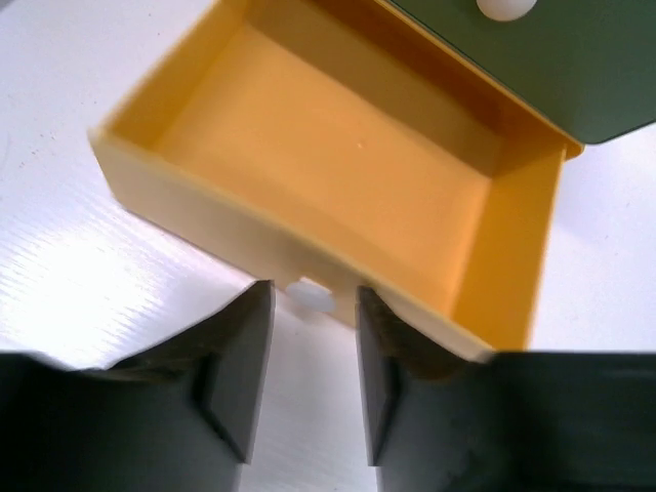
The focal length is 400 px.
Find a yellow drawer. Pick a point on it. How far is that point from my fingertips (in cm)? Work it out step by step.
Where the fingertips would meet: pixel (311, 295), depth ≈ 14.9 cm
Yellow drawer: pixel (311, 138), depth ≈ 23.0 cm
Forward = object depth - fingertip depth = 23.0 - 14.9 = 8.1 cm
Right of the fingertips ≈ -0.4 cm
Down from the fingertips ≈ -8.0 cm
Straight-line distance = sqrt(forward^2 + right^2 + down^2) = sqrt(8.1^2 + (-0.4)^2 + (-8.0)^2) = 11.4 cm
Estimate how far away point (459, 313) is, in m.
0.227
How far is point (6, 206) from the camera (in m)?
0.173
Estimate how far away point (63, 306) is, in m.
0.173
